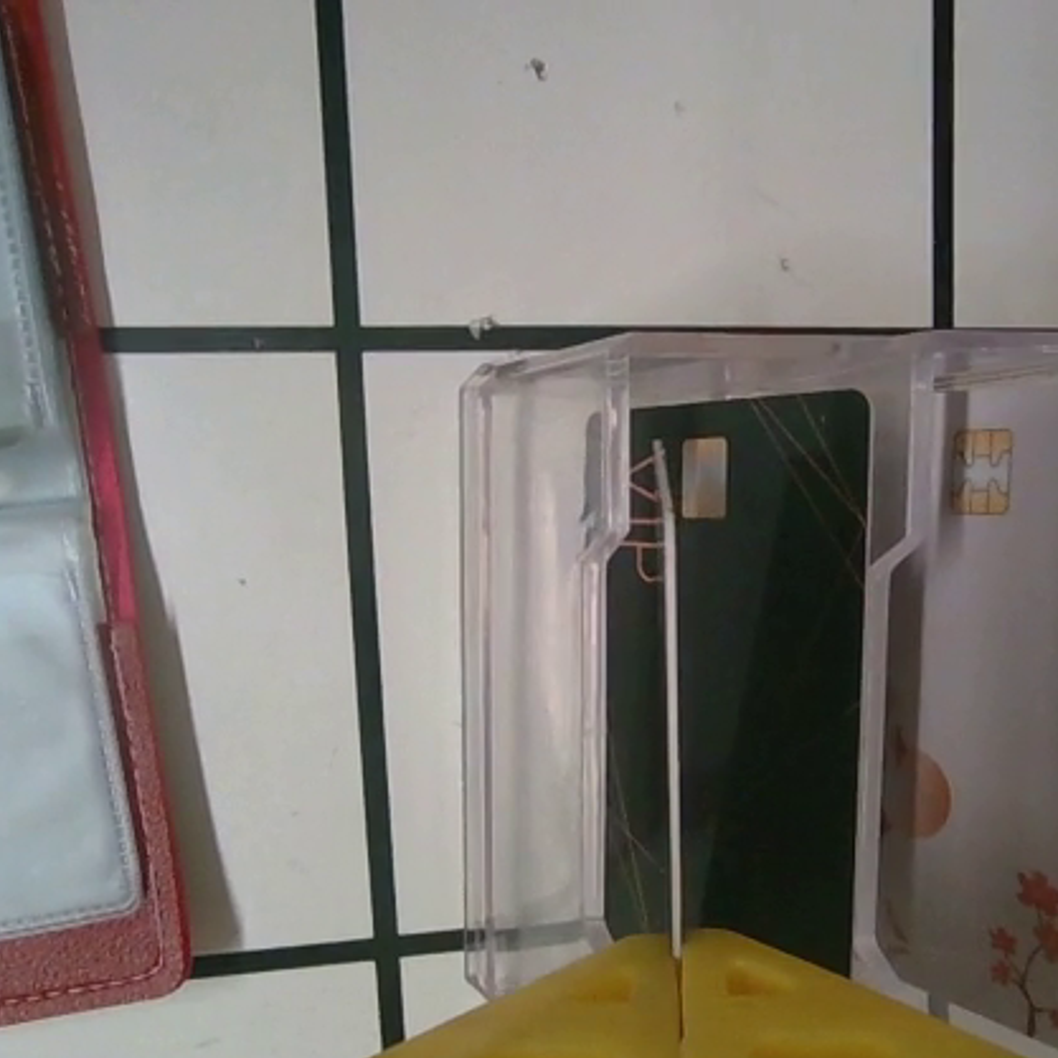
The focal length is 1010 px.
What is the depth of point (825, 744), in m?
0.12
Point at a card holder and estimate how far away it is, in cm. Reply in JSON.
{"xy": [11, 874], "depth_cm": 14.9}
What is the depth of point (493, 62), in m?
0.15
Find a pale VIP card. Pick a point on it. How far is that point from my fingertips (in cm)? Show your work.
Where the fingertips would meet: pixel (678, 989), depth ≈ 9.3 cm
Pale VIP card: pixel (1038, 610), depth ≈ 13.0 cm
Forward = object depth - fingertip depth = 13.0 - 9.3 = 3.7 cm
Right of the fingertips ≈ 4.7 cm
Down from the fingertips ≈ -3.6 cm
Total distance = √(forward² + right² + down²) = √(3.7² + 4.7² + (-3.6)²) = 7.0 cm
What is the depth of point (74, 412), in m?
0.15
